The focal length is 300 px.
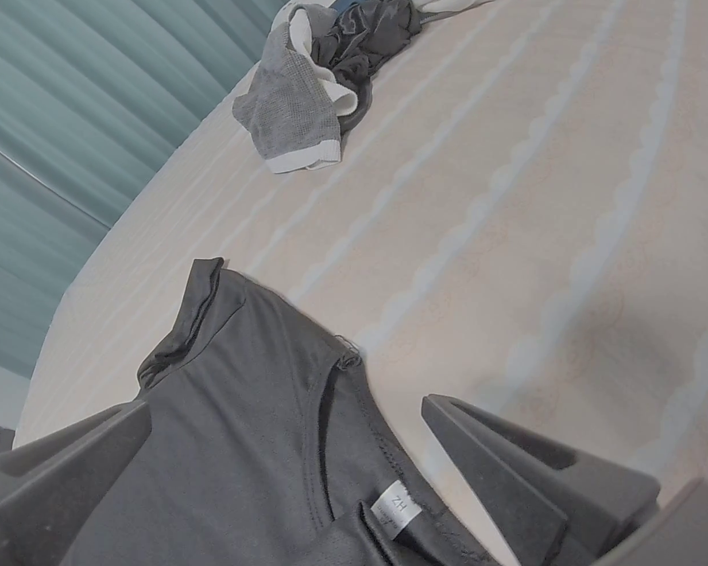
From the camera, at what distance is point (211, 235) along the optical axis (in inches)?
14.79

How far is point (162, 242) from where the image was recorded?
1.572ft

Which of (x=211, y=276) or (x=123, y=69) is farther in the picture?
(x=123, y=69)

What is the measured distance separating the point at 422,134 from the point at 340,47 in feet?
0.67

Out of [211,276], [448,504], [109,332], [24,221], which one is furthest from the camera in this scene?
[24,221]

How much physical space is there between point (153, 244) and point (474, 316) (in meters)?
0.58

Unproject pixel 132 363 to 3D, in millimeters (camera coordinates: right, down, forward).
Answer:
(-292, 119, 327)

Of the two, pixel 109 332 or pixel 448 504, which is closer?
pixel 448 504

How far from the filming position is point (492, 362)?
0.496 ft

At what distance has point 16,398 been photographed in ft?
4.18

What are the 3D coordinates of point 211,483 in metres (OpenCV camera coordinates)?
(-0.093, 0.147, 0.175)

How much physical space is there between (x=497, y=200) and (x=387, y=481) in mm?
178

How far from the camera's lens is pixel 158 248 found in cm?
47.4

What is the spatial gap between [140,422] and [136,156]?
5.303ft

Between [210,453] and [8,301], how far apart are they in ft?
7.41

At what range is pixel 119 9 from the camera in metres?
0.72

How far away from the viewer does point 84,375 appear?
1.310 feet

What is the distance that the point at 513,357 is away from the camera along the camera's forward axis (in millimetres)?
147

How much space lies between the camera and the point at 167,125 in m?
1.15

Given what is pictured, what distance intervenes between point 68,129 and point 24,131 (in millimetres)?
249

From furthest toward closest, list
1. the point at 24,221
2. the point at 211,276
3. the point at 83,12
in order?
1. the point at 24,221
2. the point at 83,12
3. the point at 211,276

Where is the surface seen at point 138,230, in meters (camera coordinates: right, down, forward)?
(-0.555, -0.132, 0.634)

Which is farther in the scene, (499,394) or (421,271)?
(421,271)
